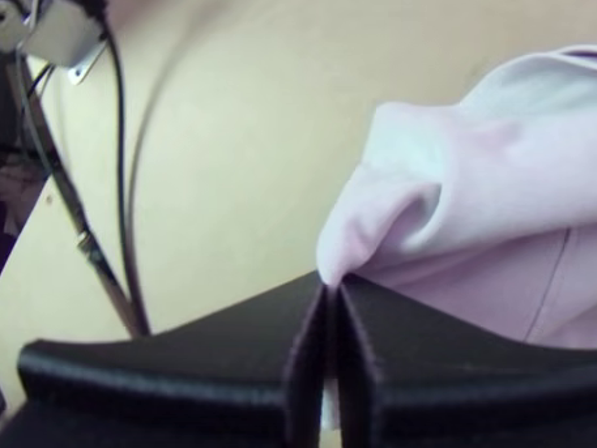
> Find the depth of the spot at pixel (350, 263).
[a] 0.07 meters [b] 0.10 meters
b
> I'd like to know the distance between the spot at pixel (329, 18) and the spot at pixel (37, 183).
[a] 0.78 meters [b] 1.72 meters [c] 0.36 meters
b
> For this image, determine the depth of the spot at pixel (42, 272).
[a] 0.22 meters [b] 0.36 meters
b
> Length of the straight line joining the spot at pixel (42, 272) and the spot at pixel (350, 263)?
[a] 0.36 meters [b] 0.56 meters
a
> Which is closest to the camera between the spot at pixel (515, 186) and the spot at pixel (51, 102)?
[a] the spot at pixel (51, 102) [b] the spot at pixel (515, 186)
b
> What is the distance between the camera and the spot at pixel (246, 218)?
[a] 0.05 meters [b] 0.09 meters [c] 0.15 meters [d] 0.26 meters
d
> is the camera less than 1 meter away from the spot at pixel (37, 183)
[a] Yes [b] No
b
